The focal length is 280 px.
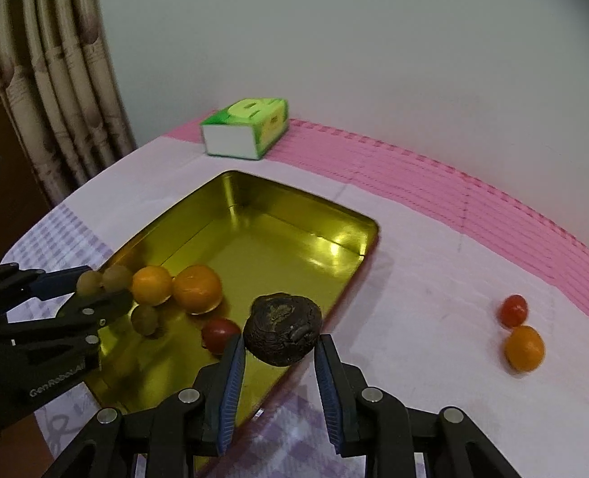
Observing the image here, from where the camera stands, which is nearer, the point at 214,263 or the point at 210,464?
the point at 210,464

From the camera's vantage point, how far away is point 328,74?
42.1 cm

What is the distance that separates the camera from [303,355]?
10.8 cm

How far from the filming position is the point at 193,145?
1.522 feet

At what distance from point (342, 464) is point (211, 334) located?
0.421 feet

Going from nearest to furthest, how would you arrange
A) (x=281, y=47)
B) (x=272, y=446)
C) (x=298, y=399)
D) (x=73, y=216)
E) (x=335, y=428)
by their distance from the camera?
(x=335, y=428)
(x=272, y=446)
(x=298, y=399)
(x=73, y=216)
(x=281, y=47)

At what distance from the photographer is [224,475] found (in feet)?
0.41

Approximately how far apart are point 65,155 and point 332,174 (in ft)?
3.13

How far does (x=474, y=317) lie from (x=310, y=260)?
0.17 metres

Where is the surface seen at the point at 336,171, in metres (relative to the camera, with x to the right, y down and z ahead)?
(0.058, -0.095, 0.376)

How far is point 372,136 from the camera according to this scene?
451mm

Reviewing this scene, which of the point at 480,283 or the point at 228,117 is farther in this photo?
the point at 228,117

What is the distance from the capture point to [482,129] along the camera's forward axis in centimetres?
32.4

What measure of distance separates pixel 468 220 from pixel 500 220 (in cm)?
6.1

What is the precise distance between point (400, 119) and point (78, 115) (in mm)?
1021

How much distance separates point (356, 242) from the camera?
0.25 metres

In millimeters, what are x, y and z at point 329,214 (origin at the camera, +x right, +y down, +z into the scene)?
(32, -23, 252)

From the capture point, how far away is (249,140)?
38.4cm

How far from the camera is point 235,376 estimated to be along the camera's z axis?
91mm

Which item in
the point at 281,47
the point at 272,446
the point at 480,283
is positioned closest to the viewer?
the point at 272,446

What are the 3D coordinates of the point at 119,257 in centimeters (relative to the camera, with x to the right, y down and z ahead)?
(-15.3, 1.2, 20.9)

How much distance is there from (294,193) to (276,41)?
0.37m

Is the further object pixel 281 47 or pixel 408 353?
pixel 281 47
